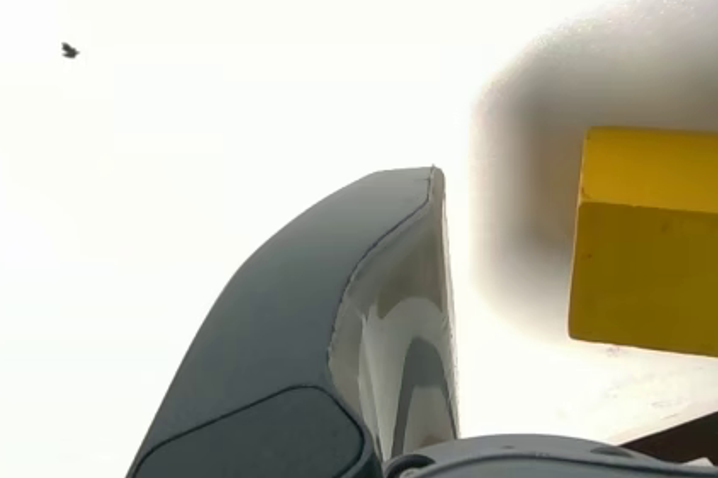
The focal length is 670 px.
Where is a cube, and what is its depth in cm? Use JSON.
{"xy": [667, 237], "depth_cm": 14.4}
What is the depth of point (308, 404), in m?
0.073
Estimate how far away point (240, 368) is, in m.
0.079
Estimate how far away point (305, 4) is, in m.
0.176
